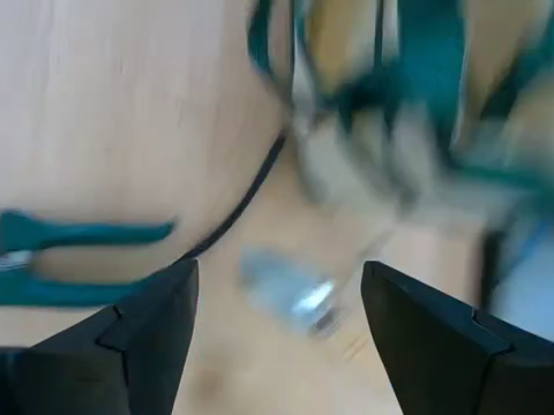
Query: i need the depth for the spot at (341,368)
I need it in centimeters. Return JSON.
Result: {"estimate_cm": 27.6}
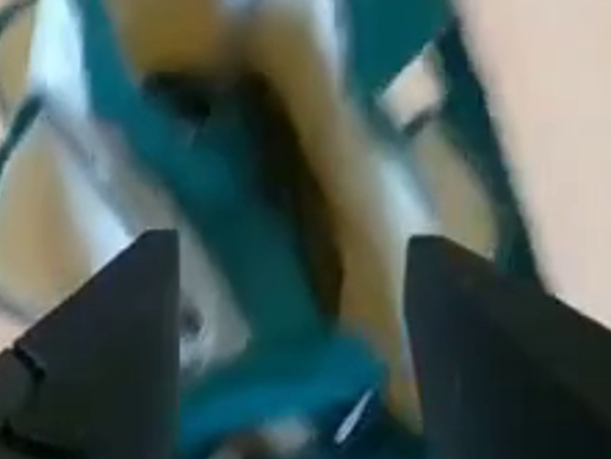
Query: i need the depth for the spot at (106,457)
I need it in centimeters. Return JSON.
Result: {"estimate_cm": 6.5}
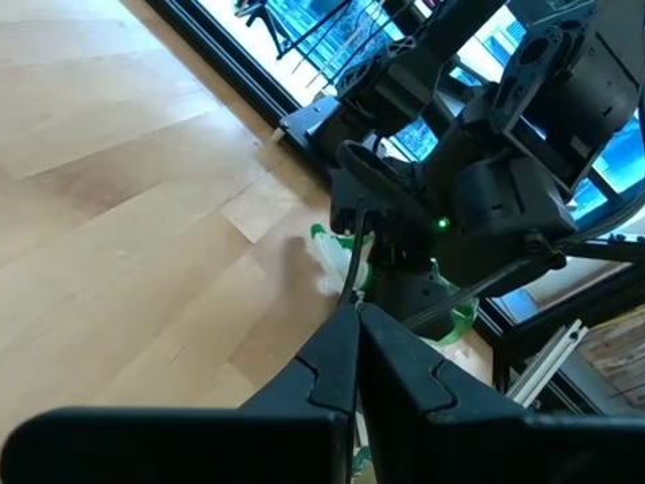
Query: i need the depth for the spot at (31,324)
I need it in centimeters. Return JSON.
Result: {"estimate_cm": 24.2}
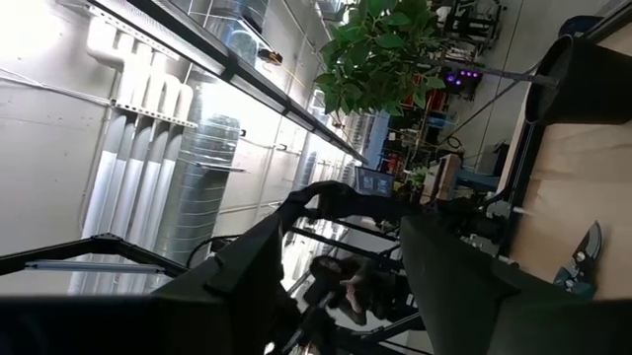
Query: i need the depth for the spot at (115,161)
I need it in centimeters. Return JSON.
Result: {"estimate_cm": 203.4}
